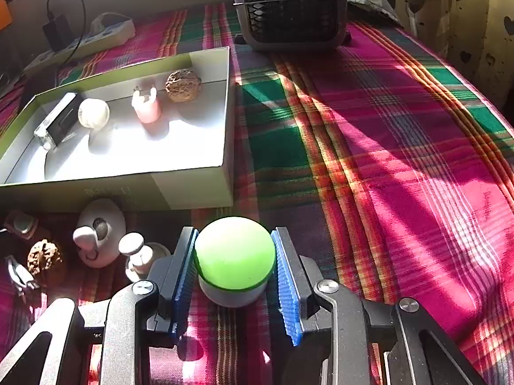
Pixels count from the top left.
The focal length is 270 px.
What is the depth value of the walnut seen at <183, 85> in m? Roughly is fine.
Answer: 0.22 meters.
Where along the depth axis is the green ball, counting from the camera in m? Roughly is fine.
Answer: 0.11 meters.
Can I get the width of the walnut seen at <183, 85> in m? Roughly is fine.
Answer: 0.03 meters.
